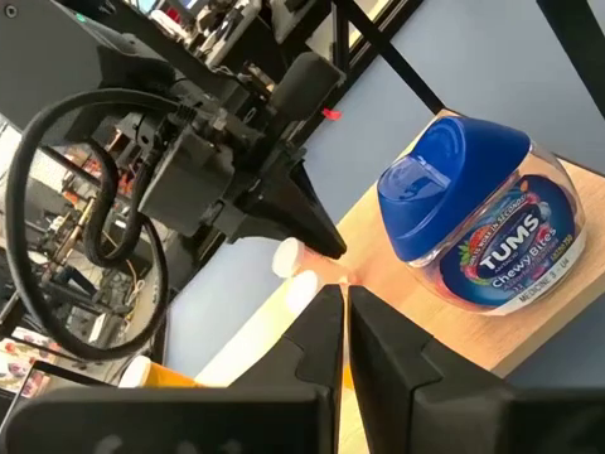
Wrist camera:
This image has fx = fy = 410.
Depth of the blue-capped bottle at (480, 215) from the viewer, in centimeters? 15.9 cm
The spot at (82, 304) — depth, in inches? 157.7 in
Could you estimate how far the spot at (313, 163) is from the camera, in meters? 0.584 m
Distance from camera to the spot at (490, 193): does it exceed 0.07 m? Yes
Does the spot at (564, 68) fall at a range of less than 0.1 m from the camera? No
